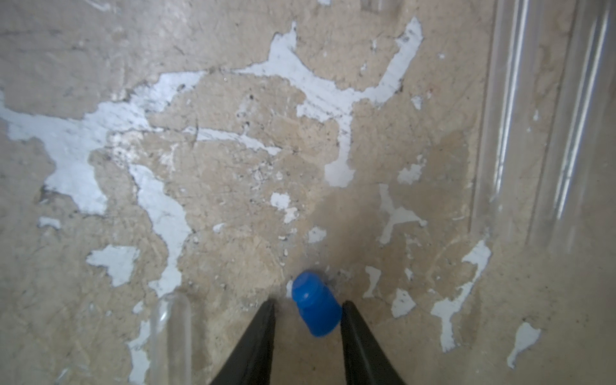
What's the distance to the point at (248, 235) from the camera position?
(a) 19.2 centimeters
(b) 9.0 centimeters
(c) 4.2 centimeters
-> b
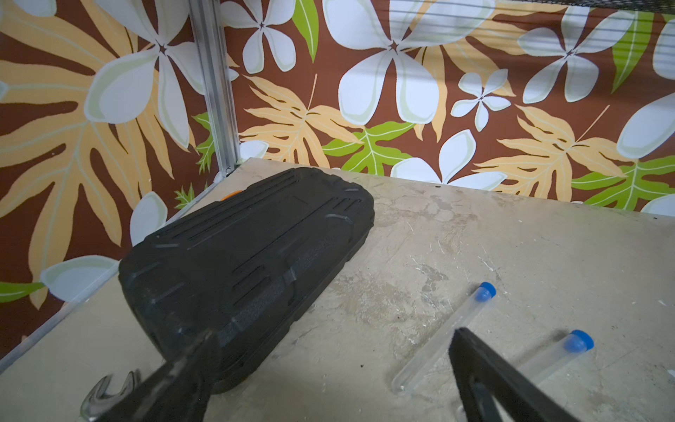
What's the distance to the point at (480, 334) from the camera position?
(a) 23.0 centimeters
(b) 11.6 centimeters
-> a
